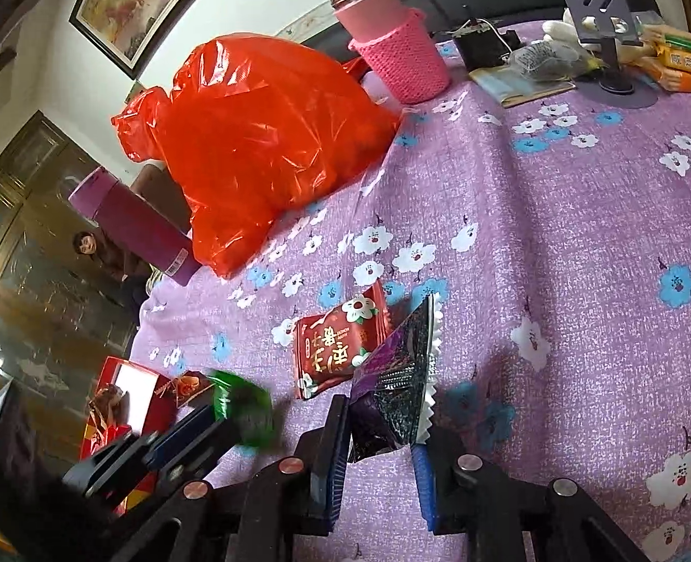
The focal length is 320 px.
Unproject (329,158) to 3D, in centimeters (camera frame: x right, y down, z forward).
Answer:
(-1.6, -10.8, 26.9)

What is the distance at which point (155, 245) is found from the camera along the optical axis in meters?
0.372

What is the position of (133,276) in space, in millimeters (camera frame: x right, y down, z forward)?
(-1641, -87, 2088)

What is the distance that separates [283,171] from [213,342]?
0.566ft

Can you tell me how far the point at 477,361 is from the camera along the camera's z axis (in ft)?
0.440

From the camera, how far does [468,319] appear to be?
0.152 m

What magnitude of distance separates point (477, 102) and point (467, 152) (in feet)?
0.278

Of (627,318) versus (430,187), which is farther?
(430,187)

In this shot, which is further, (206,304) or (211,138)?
(206,304)

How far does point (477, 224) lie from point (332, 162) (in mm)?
149

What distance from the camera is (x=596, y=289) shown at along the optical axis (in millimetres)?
117

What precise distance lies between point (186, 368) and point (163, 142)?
0.737 ft

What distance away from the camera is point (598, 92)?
18.0 cm

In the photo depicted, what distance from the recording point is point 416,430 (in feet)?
0.279

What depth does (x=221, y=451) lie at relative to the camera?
0.154 meters

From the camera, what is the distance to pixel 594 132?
0.161m

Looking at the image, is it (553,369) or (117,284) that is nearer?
(553,369)

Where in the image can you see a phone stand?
(602, 32)

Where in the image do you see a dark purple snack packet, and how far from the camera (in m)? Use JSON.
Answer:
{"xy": [399, 380], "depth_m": 0.095}
